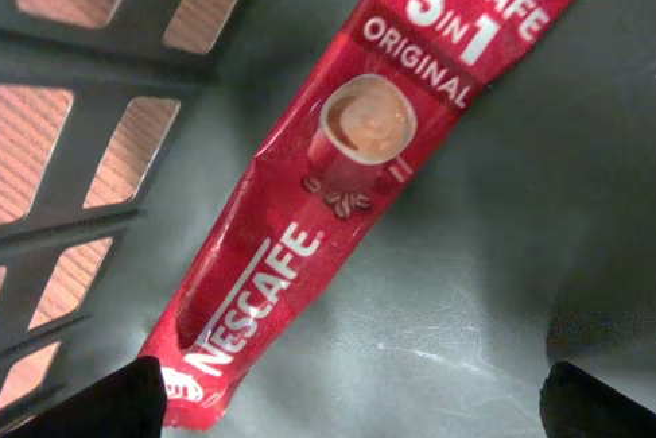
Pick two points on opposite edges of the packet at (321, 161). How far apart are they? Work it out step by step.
Physical span ≈ 2.8 cm
Edges: (277, 124), (382, 213)
Span in the image = √((382 - 277)² + (213 - 124)²) = 138 px
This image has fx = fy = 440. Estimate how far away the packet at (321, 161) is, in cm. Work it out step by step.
Distance from the camera = focal length × physical span / span in the image = 440 × 2.8 / 138 = 8.9 cm
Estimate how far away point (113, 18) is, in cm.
7.7
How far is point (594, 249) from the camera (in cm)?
9.0
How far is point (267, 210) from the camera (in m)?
0.091
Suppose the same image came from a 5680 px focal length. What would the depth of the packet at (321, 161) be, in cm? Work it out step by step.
Distance from the camera = focal length × physical span / span in the image = 5680 × 2.8 / 138 = 115.2 cm
